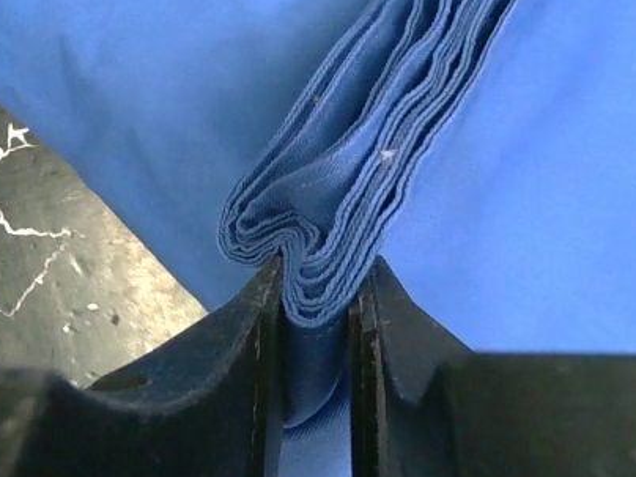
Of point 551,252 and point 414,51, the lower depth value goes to point 414,51.
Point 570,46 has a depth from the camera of 180 millimetres.
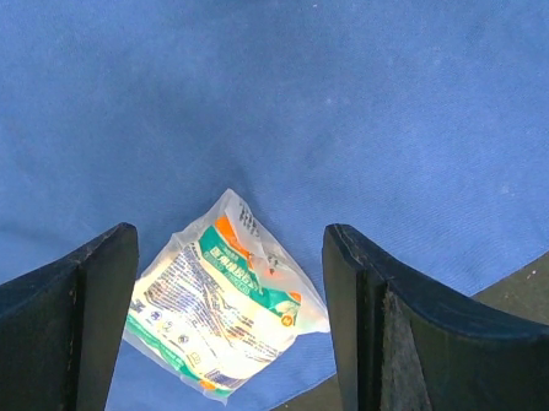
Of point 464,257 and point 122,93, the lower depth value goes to point 122,93.
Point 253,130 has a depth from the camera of 208 millimetres.
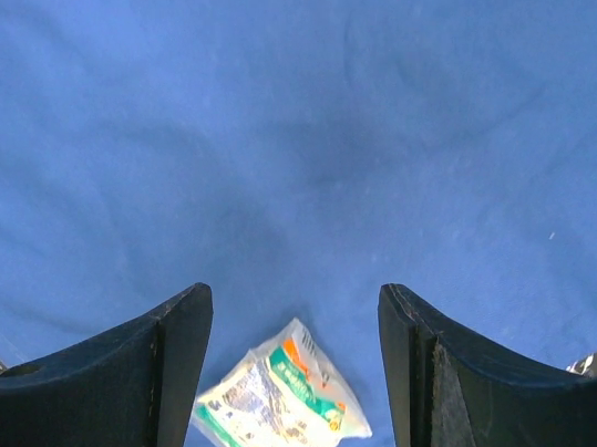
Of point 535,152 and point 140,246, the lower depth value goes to point 535,152.
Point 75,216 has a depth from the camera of 258 millimetres.
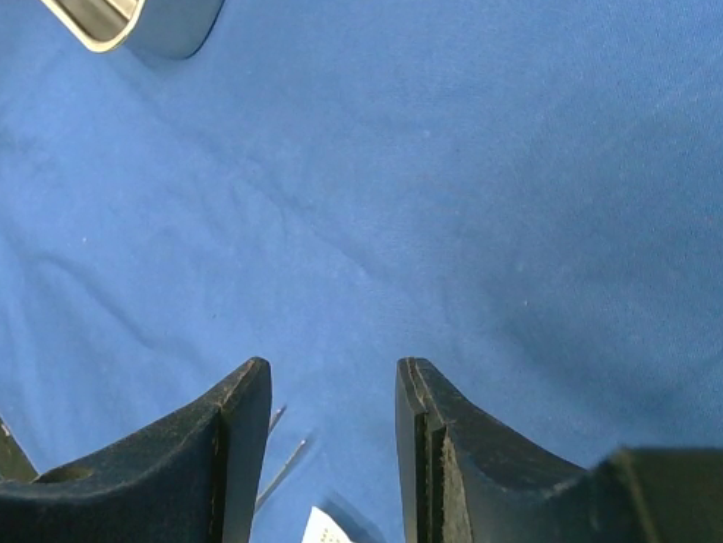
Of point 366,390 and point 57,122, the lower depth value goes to point 366,390.
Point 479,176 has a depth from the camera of 217 millimetres.
